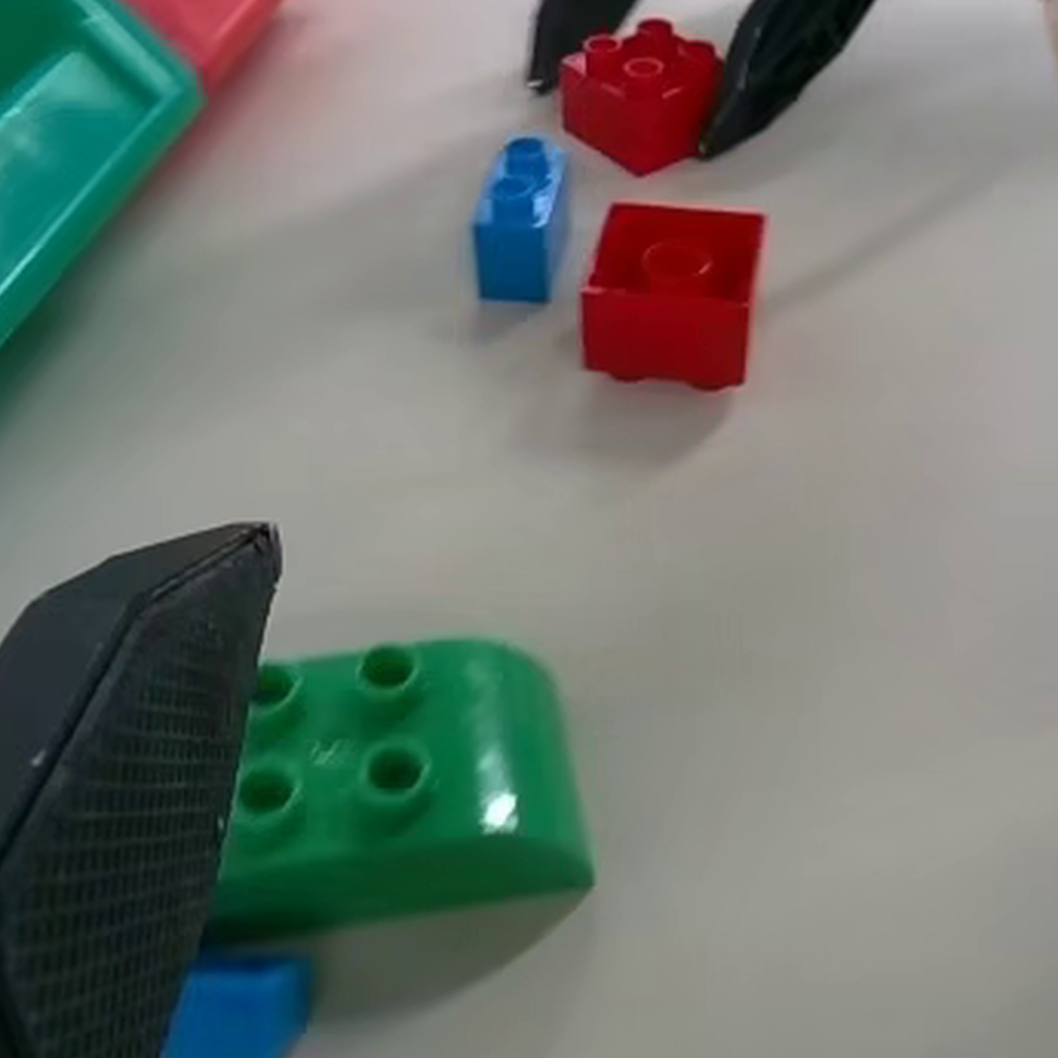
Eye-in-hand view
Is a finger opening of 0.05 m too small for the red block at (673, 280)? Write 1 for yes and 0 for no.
0
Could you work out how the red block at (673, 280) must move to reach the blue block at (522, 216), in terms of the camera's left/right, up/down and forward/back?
0.029 m left, 0.016 m up and 0.014 m forward.
